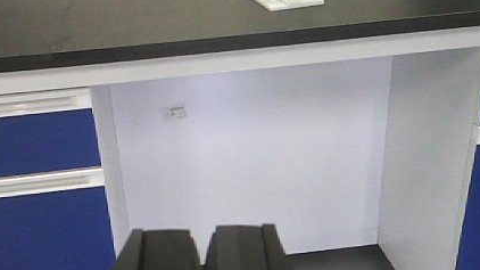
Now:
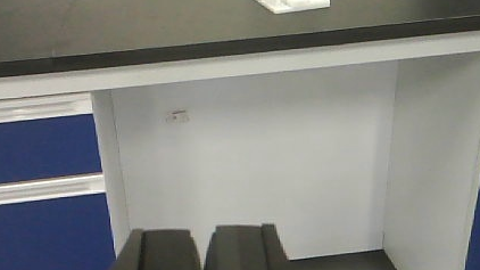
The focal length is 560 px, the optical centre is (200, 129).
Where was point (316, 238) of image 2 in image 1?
[312, 233]
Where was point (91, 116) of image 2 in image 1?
[90, 111]
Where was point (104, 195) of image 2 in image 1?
[103, 188]
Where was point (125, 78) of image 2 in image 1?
[124, 73]
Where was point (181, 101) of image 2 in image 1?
[179, 98]
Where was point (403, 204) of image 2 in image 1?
[397, 199]
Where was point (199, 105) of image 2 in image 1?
[197, 101]
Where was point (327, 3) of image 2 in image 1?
[321, 1]
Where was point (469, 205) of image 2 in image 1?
[461, 199]
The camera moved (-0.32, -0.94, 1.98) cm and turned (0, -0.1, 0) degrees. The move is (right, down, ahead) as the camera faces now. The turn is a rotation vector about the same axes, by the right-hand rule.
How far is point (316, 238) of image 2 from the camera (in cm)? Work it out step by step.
In image 1: (312, 233)
Lens distortion: small
With the camera's turn undone = (312, 233) rotated by (0, 0.1, 0) degrees = (313, 233)
Disparity in y = 233 − 238 = -5 px, too small to triangulate
Estimated depth ≈ 149.4 cm
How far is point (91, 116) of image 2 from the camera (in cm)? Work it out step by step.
In image 1: (90, 111)
Lens distortion: small
With the camera's turn undone = (90, 111) rotated by (0, 0.1, 0) degrees = (91, 111)
Disparity in y = 111 − 116 = -5 px, too small to triangulate
Estimated depth ≈ 89.2 cm
